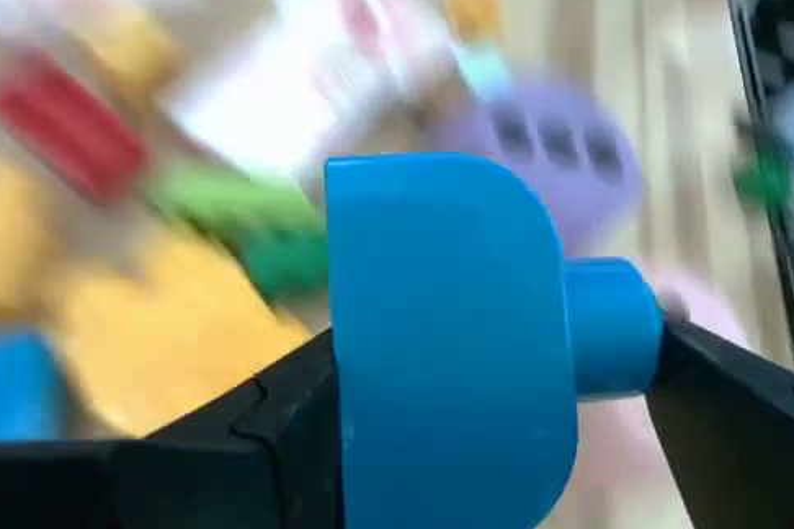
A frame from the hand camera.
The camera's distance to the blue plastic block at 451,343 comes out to 8cm.
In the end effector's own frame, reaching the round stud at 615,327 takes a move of 2cm right, 1cm up and 2cm back.
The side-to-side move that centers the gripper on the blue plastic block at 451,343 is 1cm left.
